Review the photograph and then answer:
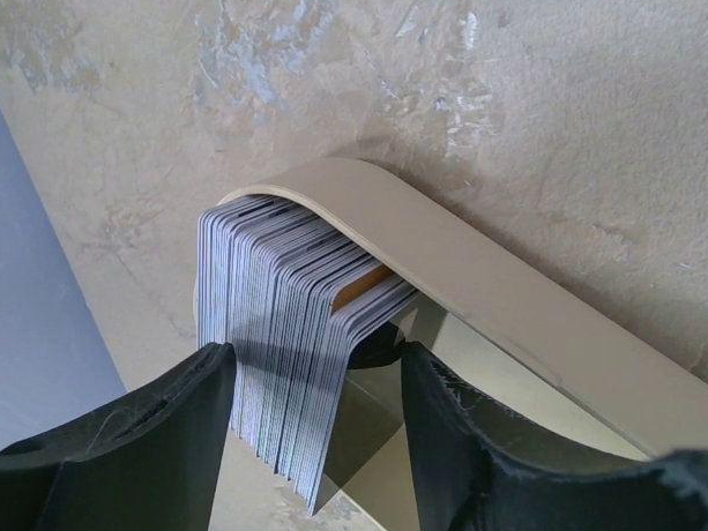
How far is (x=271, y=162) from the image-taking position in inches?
7.46

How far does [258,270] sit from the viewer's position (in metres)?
0.129

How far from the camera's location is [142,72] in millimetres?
210

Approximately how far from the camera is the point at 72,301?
388 millimetres

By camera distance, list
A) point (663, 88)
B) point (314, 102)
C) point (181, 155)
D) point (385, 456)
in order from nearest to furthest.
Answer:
point (663, 88)
point (314, 102)
point (385, 456)
point (181, 155)

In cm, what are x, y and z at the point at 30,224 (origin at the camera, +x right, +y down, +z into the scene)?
(-24.0, -3.0, 35.9)

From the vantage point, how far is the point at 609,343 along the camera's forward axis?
125 mm

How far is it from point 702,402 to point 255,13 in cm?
17.2

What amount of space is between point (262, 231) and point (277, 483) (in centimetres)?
21.9

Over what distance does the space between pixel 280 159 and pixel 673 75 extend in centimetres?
12.4

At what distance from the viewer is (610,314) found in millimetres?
141

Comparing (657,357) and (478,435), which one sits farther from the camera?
(657,357)

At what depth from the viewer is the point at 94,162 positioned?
0.262 meters

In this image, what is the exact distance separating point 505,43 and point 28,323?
384mm

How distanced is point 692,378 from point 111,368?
0.417 meters

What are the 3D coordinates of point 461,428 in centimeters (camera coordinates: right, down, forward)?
(1.8, 2.7, 8.2)

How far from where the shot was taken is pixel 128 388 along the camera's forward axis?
0.369m

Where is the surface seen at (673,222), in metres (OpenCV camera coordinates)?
(0.078, -0.011, 0.123)

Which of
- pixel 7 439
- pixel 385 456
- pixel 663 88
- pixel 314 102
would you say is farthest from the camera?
pixel 7 439

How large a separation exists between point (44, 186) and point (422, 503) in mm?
308

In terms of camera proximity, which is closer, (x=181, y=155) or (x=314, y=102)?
(x=314, y=102)

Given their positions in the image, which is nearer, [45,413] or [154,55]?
[154,55]

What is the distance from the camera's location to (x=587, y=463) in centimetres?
6.0
